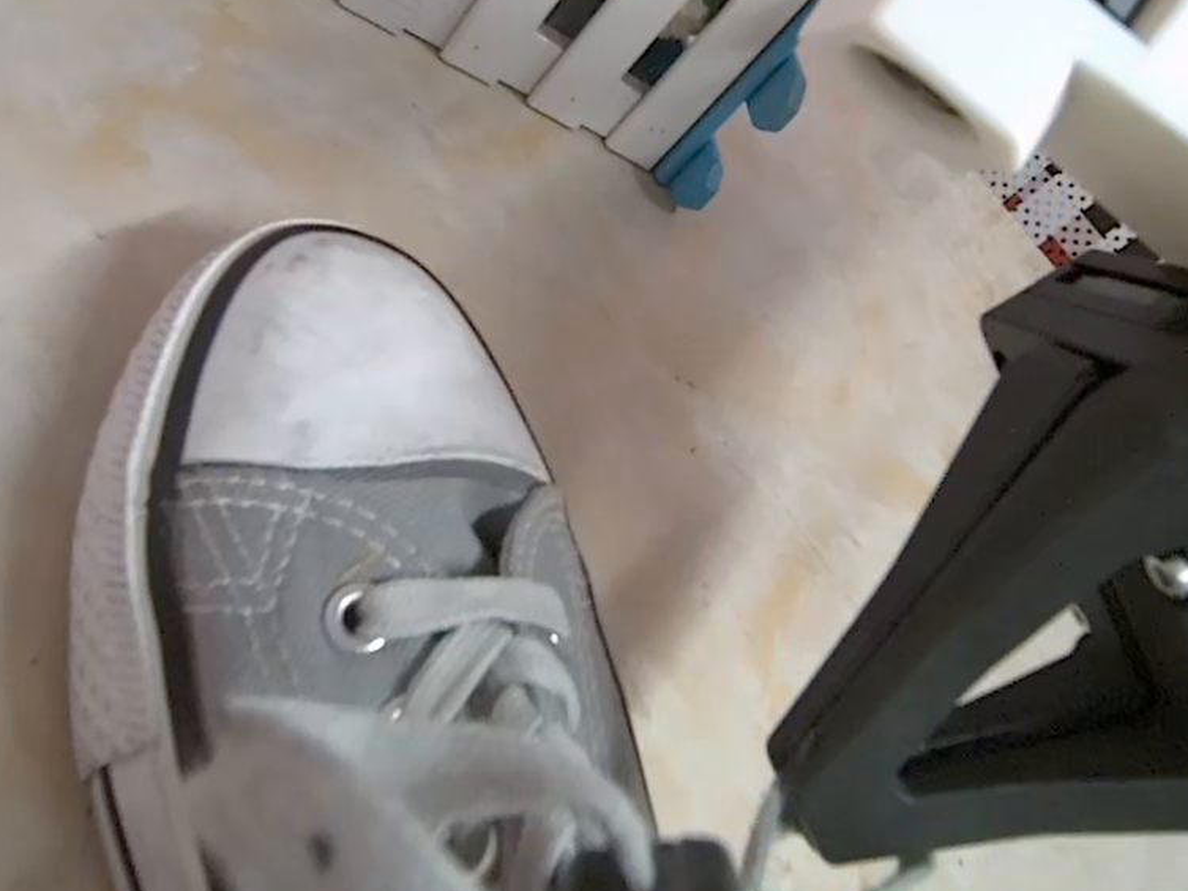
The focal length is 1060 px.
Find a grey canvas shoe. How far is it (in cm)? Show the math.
Pixel: (352, 442)
Opposite edges: (108, 850), (620, 697)
Size in the image = √((620 - 108)² + (850 - 697)²) = 534 px
Real size ≈ 7.6 cm
Depth = focal length · real size / size in the image = 1060 · 7.6 / 534 = 15.1 cm
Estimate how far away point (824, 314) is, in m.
0.38
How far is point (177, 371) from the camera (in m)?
0.16
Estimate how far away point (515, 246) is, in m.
0.29
